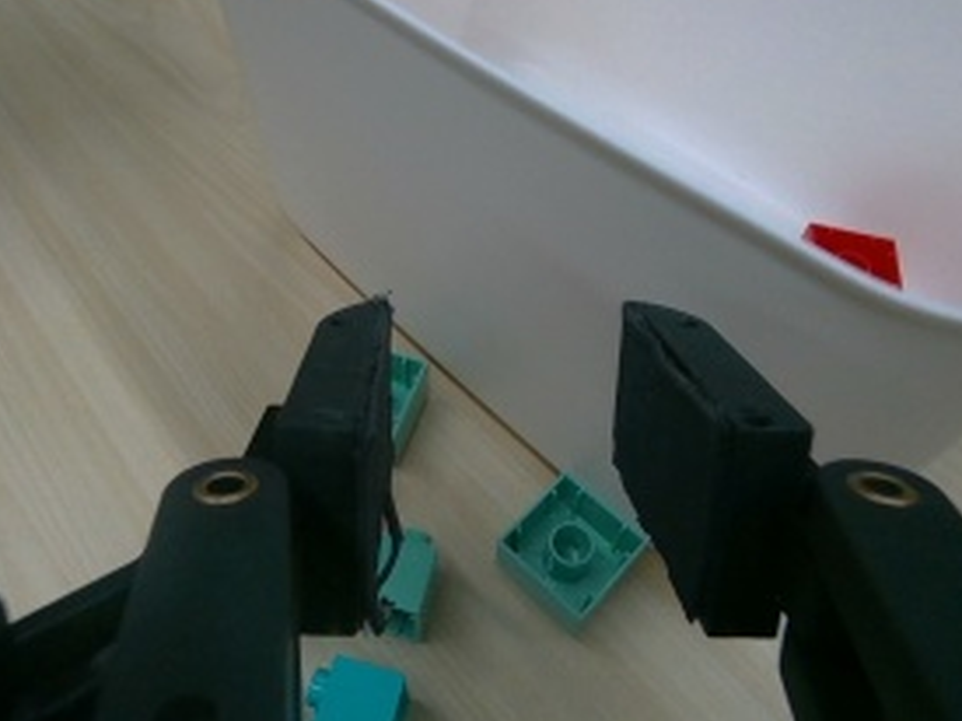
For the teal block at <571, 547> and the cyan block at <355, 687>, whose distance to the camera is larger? the teal block
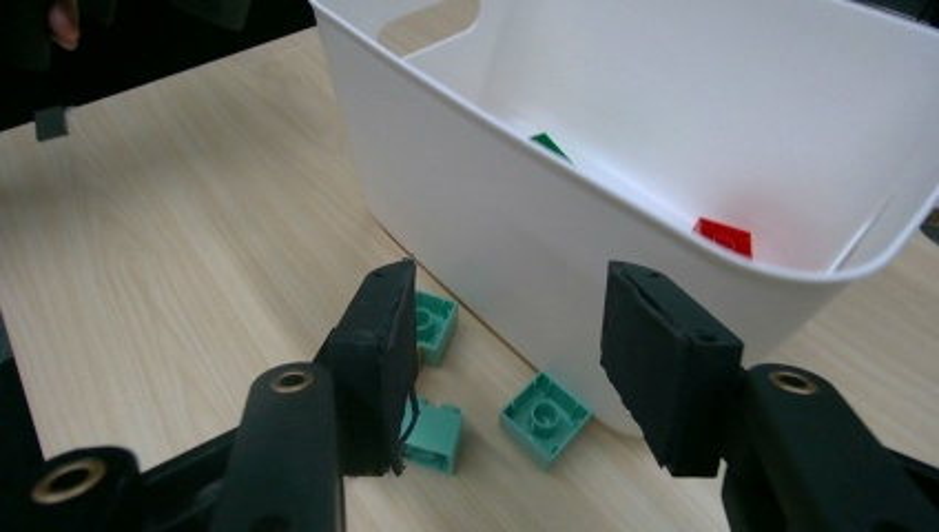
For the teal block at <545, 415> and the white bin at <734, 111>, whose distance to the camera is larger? the white bin
